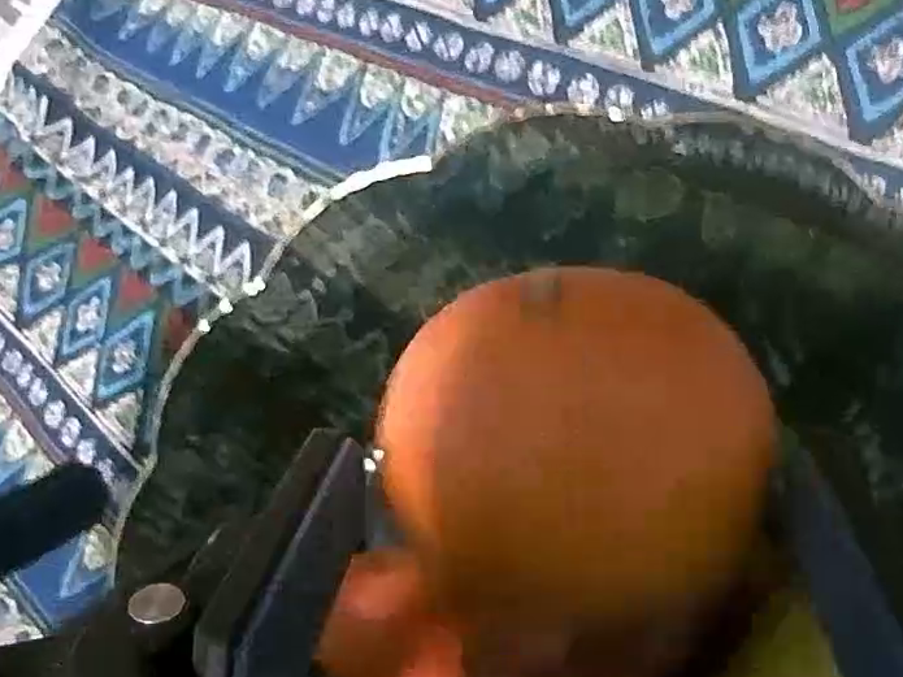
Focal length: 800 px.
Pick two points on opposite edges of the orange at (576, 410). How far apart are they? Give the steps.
Physical size ≈ 4.6 cm
Edges: (576, 268), (576, 623)
Size in pixels = 623 - 268 = 355 px
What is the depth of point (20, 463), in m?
0.268
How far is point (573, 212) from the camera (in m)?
0.226
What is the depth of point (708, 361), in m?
0.097
